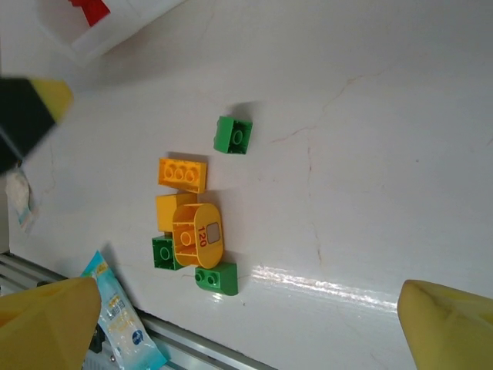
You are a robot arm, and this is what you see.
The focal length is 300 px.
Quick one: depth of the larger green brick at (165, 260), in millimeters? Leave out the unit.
312
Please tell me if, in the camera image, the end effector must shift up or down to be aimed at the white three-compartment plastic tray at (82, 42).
up
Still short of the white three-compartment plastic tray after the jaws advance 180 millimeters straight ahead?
yes
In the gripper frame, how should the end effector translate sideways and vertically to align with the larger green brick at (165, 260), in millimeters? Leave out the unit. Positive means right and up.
(-85, -137)
